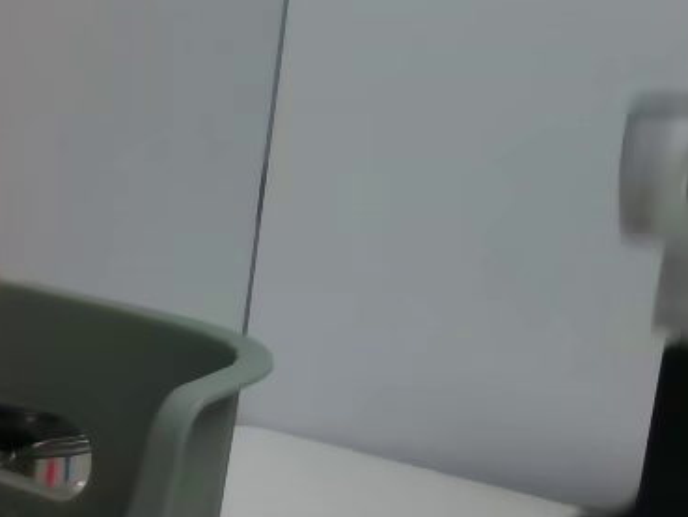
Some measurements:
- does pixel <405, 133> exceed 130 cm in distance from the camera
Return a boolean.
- false
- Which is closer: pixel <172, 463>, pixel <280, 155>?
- Pixel <172, 463>, by the look of it.
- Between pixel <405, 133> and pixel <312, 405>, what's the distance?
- It's about 21.7 cm.
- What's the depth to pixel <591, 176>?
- I'd estimate 79.1 cm.
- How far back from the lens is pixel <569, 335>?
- 80.7 cm or so.
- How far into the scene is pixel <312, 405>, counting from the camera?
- Close to 86.2 cm.
